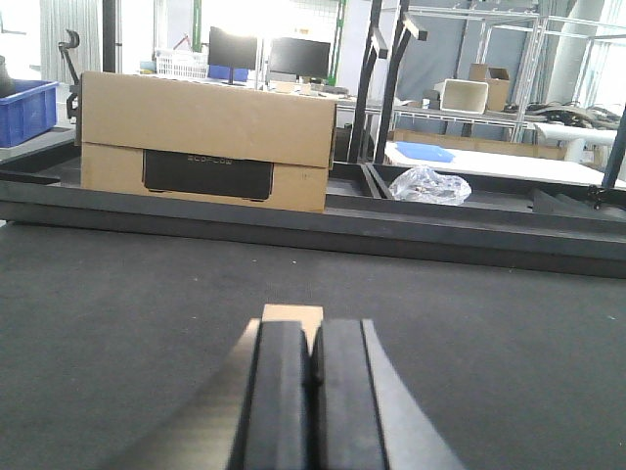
If you were moving the blue bin at x=26, y=112 instead, would you move it right or left, as the camera sees it, to put it dead centre?
A) right B) left

A

Is it true that the blue bin at x=26, y=112 is anywhere but the right half of the image?
A) yes B) no

A

